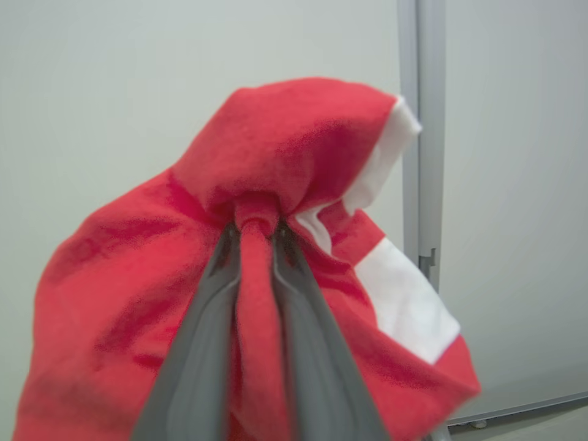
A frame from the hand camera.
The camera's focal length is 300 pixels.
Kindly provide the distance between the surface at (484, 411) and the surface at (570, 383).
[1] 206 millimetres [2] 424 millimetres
1
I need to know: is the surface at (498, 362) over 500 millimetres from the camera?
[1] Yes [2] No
1
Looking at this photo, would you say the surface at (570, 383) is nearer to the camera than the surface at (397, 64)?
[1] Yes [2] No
2
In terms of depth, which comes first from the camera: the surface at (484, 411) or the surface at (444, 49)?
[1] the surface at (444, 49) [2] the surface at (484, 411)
1
